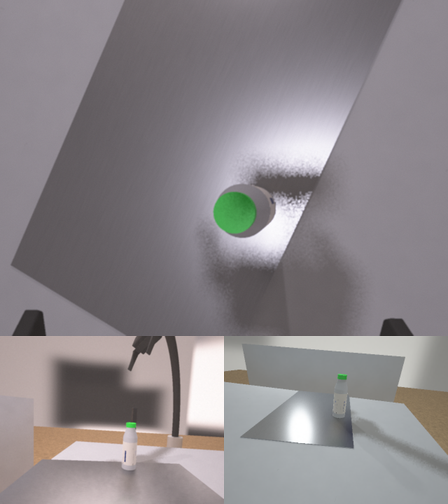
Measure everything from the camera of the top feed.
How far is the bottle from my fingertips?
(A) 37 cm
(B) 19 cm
(B) 19 cm
